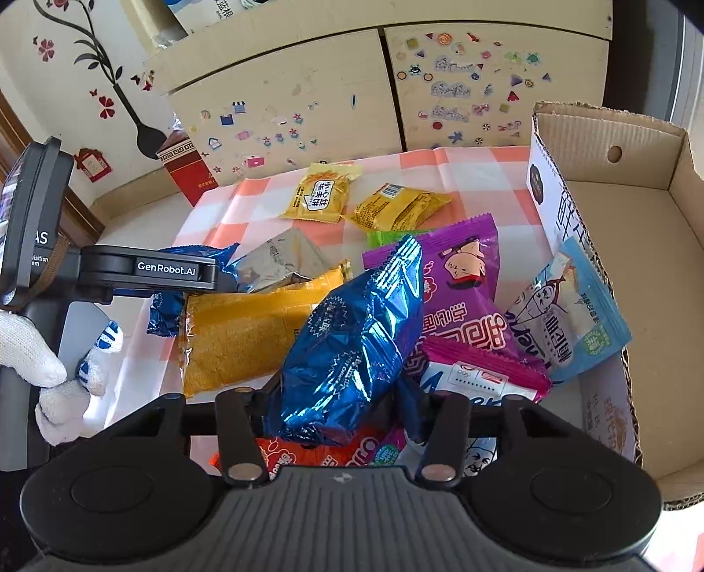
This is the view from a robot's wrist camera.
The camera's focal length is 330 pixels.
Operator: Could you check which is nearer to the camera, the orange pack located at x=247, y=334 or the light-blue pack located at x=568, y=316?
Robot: The light-blue pack, I think.
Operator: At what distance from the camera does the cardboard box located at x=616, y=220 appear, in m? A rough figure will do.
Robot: The depth is 0.21 m.
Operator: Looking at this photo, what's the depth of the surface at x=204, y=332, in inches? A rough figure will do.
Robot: Estimated at 7 in.
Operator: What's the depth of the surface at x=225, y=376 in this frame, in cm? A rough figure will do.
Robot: 19 cm.
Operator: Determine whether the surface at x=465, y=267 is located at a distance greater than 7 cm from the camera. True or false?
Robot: true
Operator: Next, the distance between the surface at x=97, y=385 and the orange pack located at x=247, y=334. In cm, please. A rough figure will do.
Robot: 10 cm
